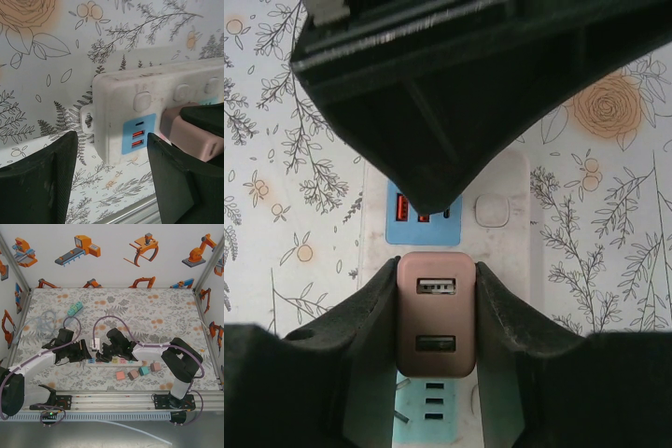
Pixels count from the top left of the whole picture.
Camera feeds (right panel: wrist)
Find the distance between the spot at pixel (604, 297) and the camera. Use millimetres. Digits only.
199
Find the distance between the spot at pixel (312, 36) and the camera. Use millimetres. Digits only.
80
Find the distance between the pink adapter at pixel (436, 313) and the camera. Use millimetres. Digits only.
116
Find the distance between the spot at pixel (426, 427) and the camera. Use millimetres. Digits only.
155
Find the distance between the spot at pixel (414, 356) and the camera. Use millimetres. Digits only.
114
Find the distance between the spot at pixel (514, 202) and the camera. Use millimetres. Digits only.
171
